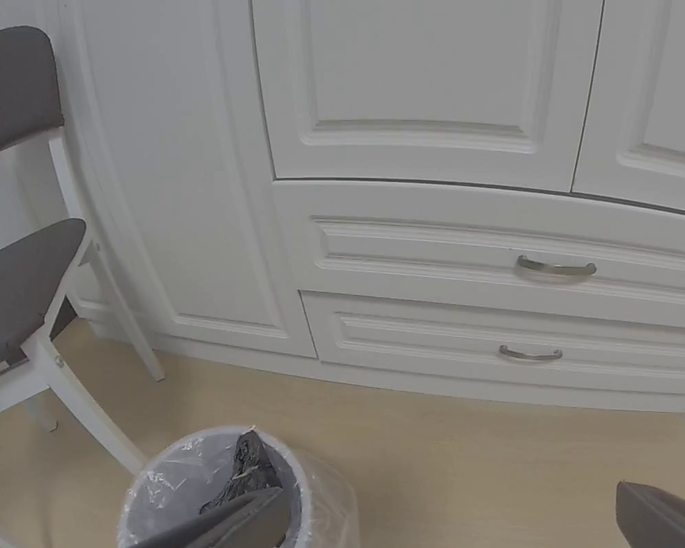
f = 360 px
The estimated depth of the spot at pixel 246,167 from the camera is 52.3 cm.
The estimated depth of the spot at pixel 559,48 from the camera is 30.3 cm.
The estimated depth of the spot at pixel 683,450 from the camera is 42.5 cm.
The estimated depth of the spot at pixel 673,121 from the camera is 28.1 cm.
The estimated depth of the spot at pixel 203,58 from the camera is 45.3 cm.
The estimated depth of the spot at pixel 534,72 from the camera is 32.8 cm.
